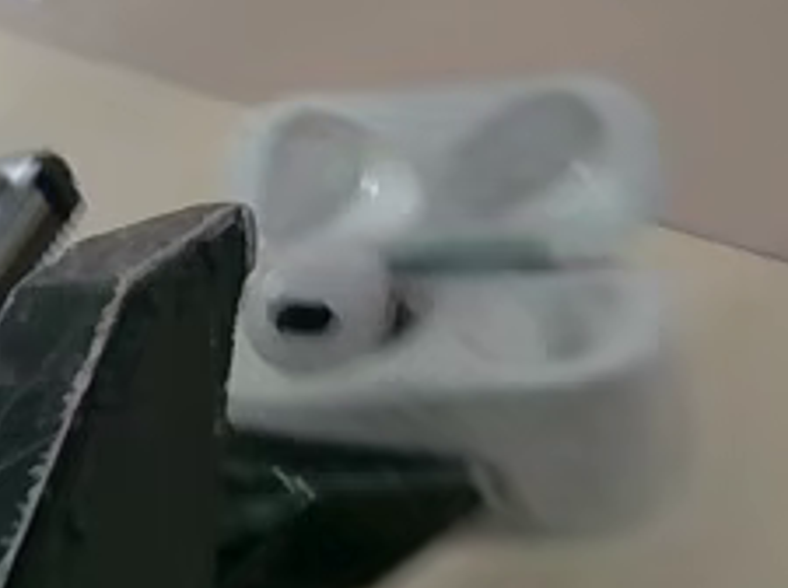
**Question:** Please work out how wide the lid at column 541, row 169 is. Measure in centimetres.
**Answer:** Around 2.1 cm

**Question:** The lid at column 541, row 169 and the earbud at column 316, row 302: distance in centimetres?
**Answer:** Around 3.1 cm

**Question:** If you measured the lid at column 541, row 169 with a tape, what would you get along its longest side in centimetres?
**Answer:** Around 5.2 cm

